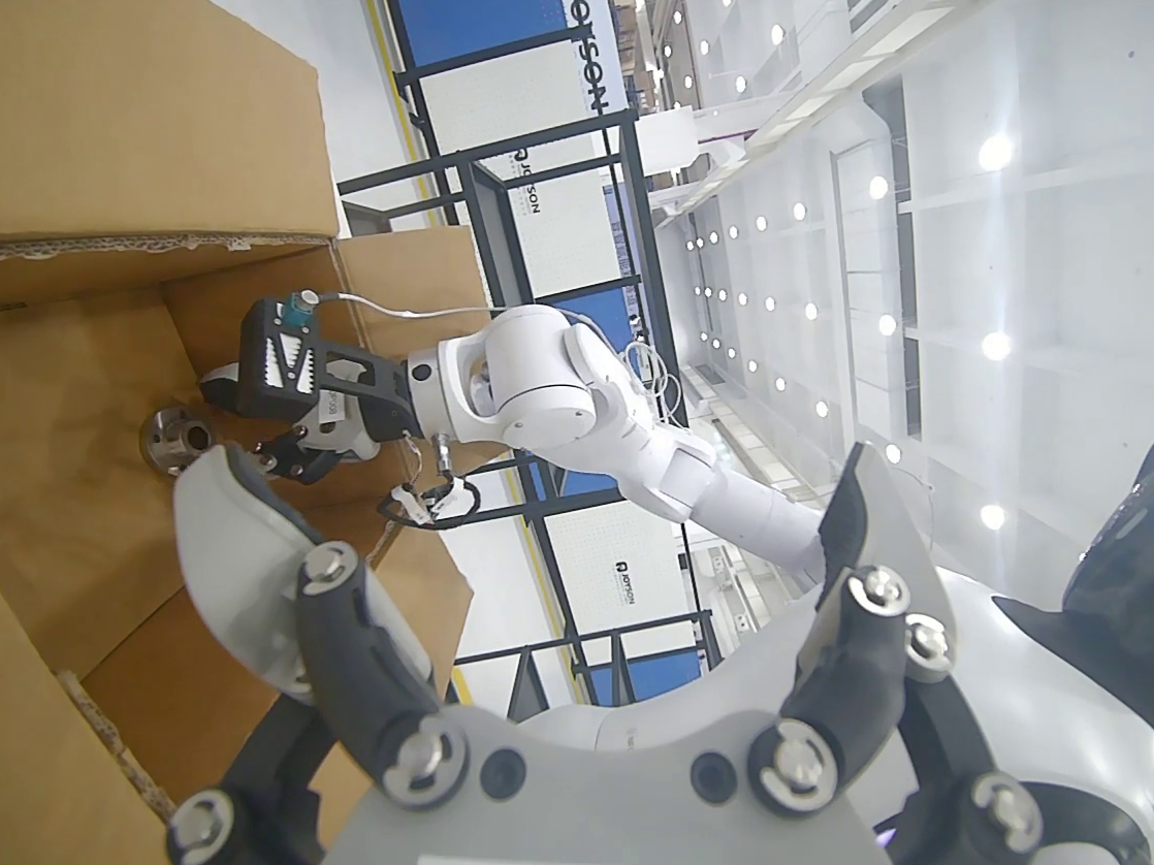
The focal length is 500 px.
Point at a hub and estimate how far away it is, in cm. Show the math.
Location: (174, 440)
Edges: (147, 458), (197, 418)
Size in the image = √((197 − 147)² + (458 − 418)²) = 64 px
Actual size ≈ 4.4 cm
Distance = focal length × actual size / size in the image = 500 × 4.4 / 64 = 34.4 cm
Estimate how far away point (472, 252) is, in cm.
46.0
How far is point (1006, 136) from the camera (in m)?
4.176
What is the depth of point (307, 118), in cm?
33.1
